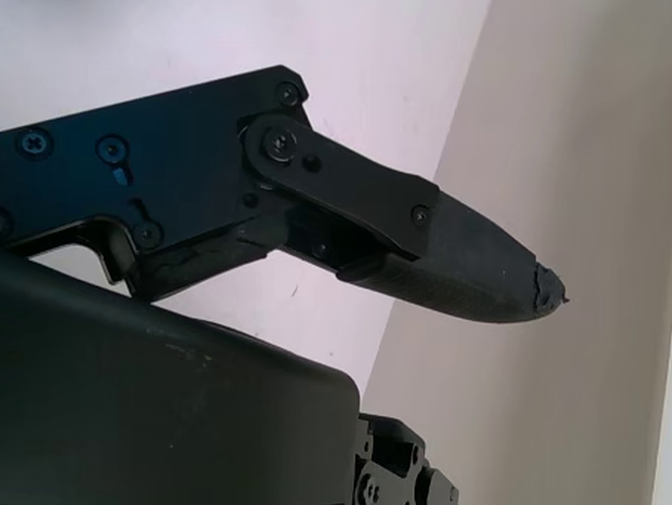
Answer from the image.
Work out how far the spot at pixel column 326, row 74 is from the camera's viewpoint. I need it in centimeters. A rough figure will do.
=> Approximately 35 cm.
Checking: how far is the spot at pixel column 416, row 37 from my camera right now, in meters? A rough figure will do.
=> Its depth is about 0.44 m.
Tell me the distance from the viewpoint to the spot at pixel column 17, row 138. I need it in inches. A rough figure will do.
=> About 3 in from the camera.
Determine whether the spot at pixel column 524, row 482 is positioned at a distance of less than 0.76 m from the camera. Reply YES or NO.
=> YES
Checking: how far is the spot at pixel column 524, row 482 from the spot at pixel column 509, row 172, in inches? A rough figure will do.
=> approx 10 in
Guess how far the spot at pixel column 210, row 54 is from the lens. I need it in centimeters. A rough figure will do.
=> The depth is 27 cm.
